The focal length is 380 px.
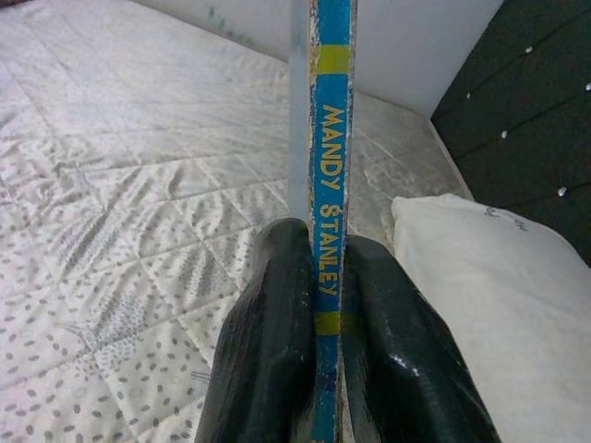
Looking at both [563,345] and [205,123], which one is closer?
[563,345]

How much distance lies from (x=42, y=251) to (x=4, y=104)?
0.341 meters

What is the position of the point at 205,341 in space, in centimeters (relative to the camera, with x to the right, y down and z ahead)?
(-11.3, 14.5, 45.1)

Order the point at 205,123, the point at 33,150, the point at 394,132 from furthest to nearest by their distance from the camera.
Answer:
the point at 394,132
the point at 205,123
the point at 33,150

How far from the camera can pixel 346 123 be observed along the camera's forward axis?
2.97 inches

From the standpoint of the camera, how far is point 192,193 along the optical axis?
25.00 inches

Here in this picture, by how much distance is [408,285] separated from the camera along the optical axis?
73 millimetres

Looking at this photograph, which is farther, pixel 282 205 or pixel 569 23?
pixel 569 23

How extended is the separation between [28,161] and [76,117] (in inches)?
5.88

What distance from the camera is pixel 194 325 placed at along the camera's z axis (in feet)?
1.516

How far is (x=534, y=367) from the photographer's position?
1.414ft

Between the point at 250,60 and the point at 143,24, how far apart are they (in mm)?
318

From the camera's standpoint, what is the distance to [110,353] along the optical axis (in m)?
0.402

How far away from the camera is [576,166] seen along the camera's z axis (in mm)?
761

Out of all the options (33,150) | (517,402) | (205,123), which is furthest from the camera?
(205,123)

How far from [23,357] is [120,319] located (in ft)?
0.306

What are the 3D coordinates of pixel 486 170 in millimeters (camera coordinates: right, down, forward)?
(502, -136, 1009)

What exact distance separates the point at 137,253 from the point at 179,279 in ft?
0.225

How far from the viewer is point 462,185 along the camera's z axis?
1.055 meters

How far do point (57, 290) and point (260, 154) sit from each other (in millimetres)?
474

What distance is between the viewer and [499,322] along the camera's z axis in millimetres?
482

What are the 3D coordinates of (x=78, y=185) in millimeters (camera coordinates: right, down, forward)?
(-329, -54, 558)

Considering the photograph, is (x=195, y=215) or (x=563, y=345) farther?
(x=195, y=215)
